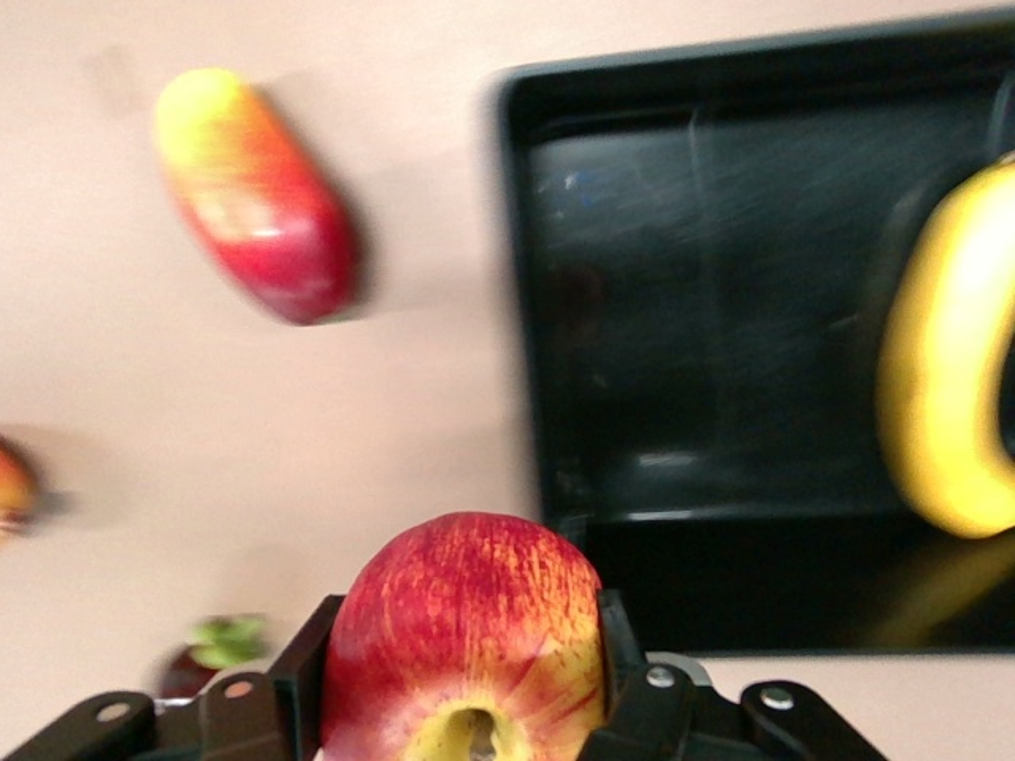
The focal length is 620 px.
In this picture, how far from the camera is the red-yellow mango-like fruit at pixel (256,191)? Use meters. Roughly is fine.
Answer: It's roughly 0.27 meters from the lens.
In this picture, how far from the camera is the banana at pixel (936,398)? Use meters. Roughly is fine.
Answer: It's roughly 0.28 meters from the lens.
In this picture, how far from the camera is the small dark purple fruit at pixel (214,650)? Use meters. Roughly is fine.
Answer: It's roughly 0.39 meters from the lens.
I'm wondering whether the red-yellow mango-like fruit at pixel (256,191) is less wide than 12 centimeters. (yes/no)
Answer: yes
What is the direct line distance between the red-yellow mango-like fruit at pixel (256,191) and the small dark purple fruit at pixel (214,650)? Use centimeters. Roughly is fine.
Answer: Best guess: 29 centimeters.
